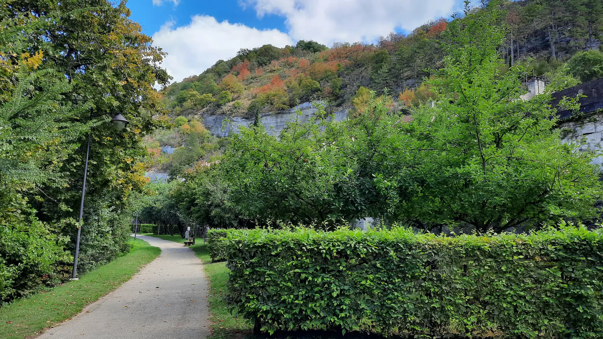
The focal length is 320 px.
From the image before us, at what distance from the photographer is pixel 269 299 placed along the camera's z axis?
4.96 meters

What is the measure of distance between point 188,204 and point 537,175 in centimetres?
2772

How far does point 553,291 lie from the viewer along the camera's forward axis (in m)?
4.51

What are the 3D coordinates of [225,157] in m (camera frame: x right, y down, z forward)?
(-2.10, -0.34, 8.92)

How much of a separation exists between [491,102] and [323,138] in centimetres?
394

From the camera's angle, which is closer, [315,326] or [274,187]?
[315,326]

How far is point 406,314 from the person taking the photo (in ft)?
15.5

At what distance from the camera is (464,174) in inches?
270

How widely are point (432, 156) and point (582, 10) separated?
2509 inches

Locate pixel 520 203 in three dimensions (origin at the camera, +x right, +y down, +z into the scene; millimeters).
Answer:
(4708, 725, 6938)

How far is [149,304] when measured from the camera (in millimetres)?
8328

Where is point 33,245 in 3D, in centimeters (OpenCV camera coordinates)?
(-676, 192, 816)

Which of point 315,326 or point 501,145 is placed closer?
point 315,326

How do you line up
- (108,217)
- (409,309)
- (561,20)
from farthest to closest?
1. (561,20)
2. (108,217)
3. (409,309)

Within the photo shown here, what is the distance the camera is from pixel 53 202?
11820mm

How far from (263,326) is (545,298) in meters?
4.04

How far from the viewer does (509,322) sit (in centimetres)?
462

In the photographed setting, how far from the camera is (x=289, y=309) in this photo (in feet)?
16.0

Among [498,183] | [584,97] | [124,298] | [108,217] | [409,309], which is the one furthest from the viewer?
[108,217]

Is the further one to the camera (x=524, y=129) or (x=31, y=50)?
(x=31, y=50)

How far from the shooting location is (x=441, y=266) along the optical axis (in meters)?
4.73

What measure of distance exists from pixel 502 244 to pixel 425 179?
293 centimetres

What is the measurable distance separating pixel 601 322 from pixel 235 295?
5.11 m
